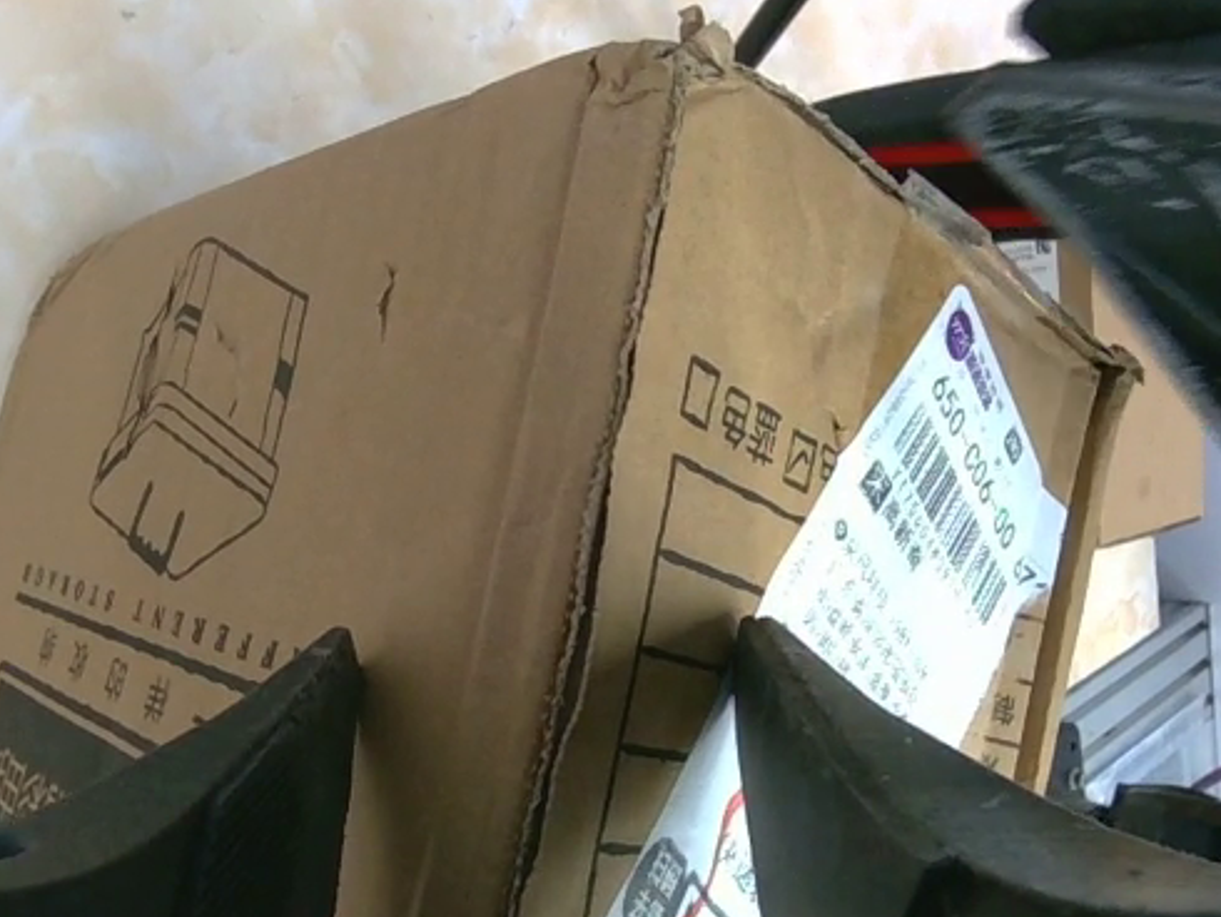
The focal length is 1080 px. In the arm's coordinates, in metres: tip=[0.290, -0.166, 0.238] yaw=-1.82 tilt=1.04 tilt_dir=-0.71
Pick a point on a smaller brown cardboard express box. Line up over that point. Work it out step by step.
Smaller brown cardboard express box: at (442, 394)
Going straight down, the gripper lands at: (551, 645)
Gap right in the image ≈ -0.012 m
Gap up in the image ≈ 0.035 m
Image right, in the arm's axes = (cos(yaw), sin(yaw)) = (cos(-1.82), sin(-1.82)) = (-0.247, -0.969)
Image up, in the arm's axes = (-sin(yaw), cos(yaw)) = (0.969, -0.247)
Move = gap right · image right + gap up · image up = -0.012 · (-0.247, -0.969) + 0.035 · (0.969, -0.247) = (0.037, 0.003) m
Target = tip + move = (0.290, -0.166) + (0.037, 0.003) = (0.327, -0.163) m
Length of the move = √(0.037² + 0.003²) = 0.037 m
Lined up before moving (within 0.02 m)? 0.037 ≥ 0.02, so no
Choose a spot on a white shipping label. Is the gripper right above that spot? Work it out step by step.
White shipping label: at (918, 561)
Going straight down, the gripper lands at: (551, 645)
Gap right in the image ≈ 0.063 m
Gap up in the image ≈ 0.011 m
Image right, in the arm's axes = (cos(yaw), sin(yaw)) = (cos(-1.82), sin(-1.82)) = (-0.247, -0.969)
Image up, in the arm's axes = (-sin(yaw), cos(yaw)) = (0.969, -0.247)
Move = gap right · image right + gap up · image up = 0.063 · (-0.247, -0.969) + 0.011 · (0.969, -0.247) = (-0.005, -0.064) m
Target = tip + move = (0.290, -0.166) + (-0.005, -0.064) = (0.285, -0.230) m
Length of the move = √((-0.005)² + (-0.064)²) = 0.064 m
Lined up (within 0.02 m)? 0.064 ≥ 0.02, so no
